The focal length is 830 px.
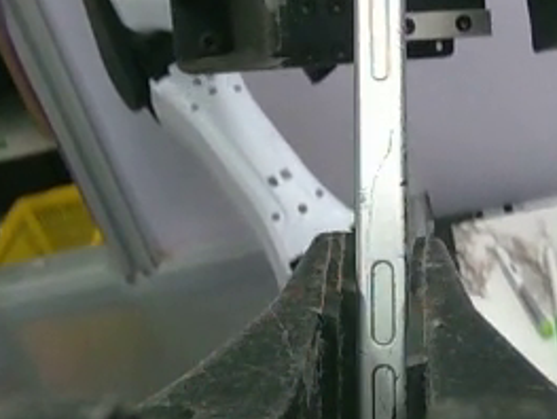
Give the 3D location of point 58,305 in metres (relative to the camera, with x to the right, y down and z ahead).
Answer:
(-0.217, 0.095, 0.891)

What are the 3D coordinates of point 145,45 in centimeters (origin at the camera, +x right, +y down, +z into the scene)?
(-9.5, -12.0, 61.9)

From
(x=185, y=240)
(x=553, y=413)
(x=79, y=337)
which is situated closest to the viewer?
(x=553, y=413)

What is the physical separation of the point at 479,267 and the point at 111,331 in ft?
1.150

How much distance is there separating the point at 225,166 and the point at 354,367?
480 millimetres

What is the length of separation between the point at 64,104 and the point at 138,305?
0.669 feet

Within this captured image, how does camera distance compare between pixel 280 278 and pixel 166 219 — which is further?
pixel 166 219

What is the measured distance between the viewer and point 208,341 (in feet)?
2.494

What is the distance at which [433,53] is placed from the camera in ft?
0.913

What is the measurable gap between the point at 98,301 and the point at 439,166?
0.366 metres

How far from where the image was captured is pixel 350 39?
26.1cm

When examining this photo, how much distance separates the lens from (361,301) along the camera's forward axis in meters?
0.115

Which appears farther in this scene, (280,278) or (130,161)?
(130,161)

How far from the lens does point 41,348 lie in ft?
2.741

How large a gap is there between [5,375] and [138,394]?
15.9 cm

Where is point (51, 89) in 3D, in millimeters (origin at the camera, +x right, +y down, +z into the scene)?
(-203, -110, 790)

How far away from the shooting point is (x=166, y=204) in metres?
0.873

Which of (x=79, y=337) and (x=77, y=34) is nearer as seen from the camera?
(x=77, y=34)

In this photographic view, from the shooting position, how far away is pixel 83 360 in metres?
0.796

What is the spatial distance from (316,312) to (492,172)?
0.749 metres

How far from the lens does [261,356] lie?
0.093 meters

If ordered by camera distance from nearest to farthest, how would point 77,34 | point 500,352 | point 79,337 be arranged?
point 500,352, point 77,34, point 79,337

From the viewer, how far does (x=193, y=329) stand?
783 mm
